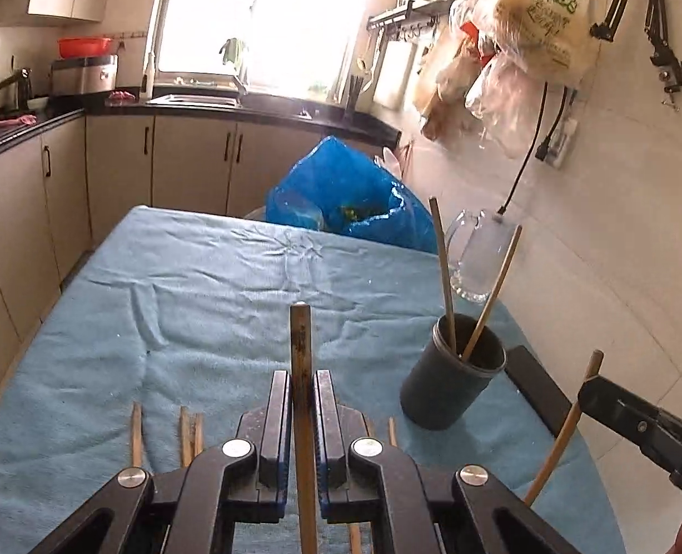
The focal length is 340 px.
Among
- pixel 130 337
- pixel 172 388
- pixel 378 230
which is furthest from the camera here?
pixel 378 230

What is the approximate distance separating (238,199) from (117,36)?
4.339 ft

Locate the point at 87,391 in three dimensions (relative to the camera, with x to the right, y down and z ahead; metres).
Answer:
(-0.231, 0.105, 0.238)

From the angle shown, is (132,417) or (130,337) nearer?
(132,417)

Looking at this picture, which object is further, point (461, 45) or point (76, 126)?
point (76, 126)

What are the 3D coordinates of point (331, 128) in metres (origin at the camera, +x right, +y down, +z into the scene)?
(-0.029, -0.655, 1.409)

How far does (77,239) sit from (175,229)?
1261mm

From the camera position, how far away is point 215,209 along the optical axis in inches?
59.02

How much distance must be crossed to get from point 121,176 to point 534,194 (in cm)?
160.9

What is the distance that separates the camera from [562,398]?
412 mm

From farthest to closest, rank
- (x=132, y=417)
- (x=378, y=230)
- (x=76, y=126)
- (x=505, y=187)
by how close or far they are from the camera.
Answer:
(x=76, y=126) → (x=505, y=187) → (x=378, y=230) → (x=132, y=417)

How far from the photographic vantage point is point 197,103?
4.354 ft

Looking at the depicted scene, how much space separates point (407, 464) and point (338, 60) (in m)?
2.149

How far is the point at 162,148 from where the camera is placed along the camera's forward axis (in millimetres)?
1283

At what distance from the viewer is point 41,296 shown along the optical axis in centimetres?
98.5

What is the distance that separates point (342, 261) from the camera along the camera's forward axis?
1.852 ft

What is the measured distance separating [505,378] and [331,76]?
76.18 inches

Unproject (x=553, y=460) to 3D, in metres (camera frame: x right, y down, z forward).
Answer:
(0.114, 0.091, 0.133)

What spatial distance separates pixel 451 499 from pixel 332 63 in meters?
2.154

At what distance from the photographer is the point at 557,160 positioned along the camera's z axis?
60.3cm

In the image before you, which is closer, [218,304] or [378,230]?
[218,304]

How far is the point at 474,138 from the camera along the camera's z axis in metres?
0.918

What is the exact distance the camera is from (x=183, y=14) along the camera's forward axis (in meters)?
1.408
